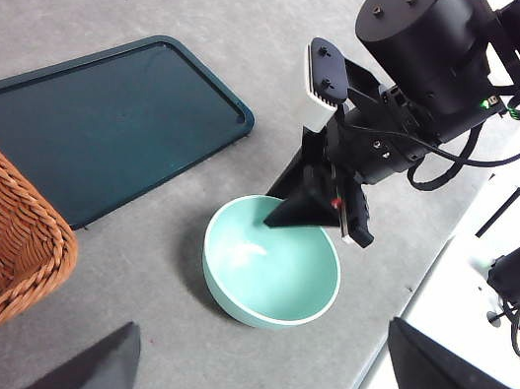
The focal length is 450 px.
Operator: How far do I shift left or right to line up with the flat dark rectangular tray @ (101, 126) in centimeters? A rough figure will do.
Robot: Left by 16cm.
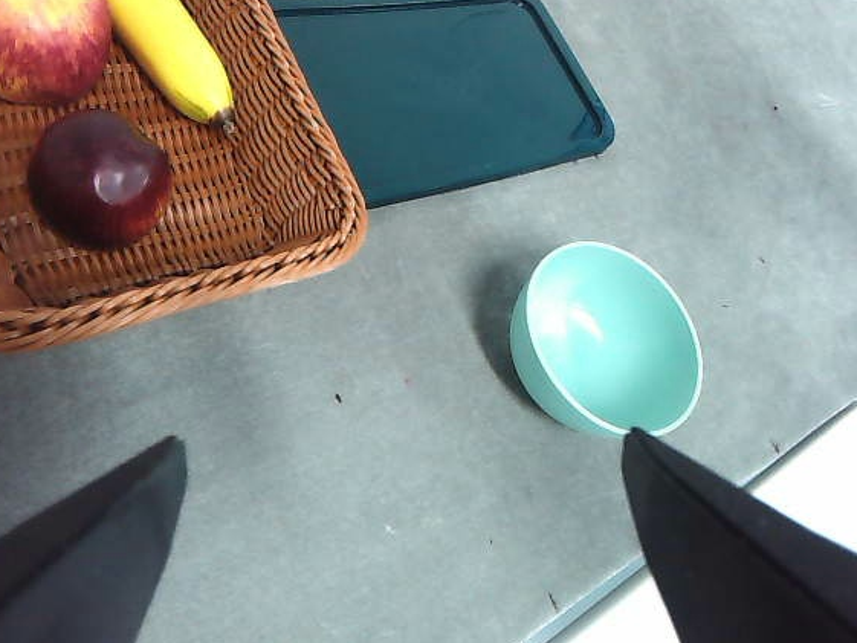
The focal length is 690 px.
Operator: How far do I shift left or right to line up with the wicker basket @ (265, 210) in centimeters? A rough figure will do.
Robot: Left by 8cm.
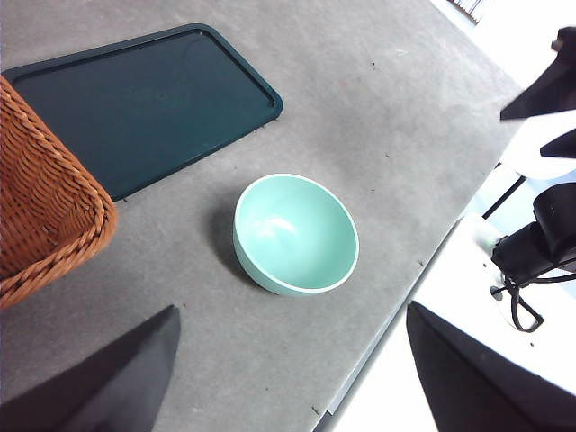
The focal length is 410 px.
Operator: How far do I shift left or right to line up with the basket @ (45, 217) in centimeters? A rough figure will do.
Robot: Left by 20cm.
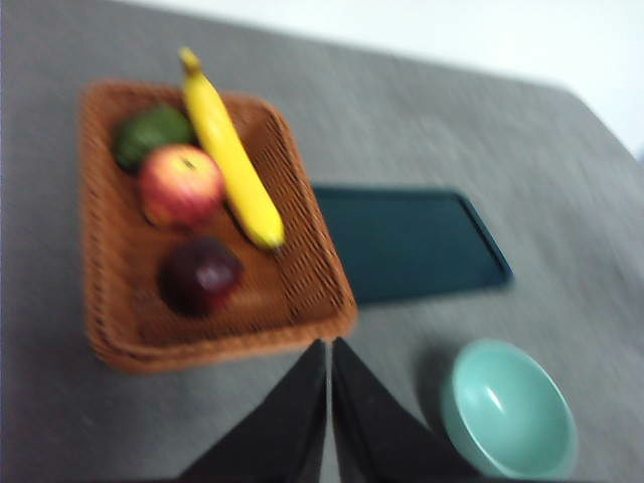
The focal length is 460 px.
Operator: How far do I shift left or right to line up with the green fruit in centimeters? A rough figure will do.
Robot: Left by 16cm.
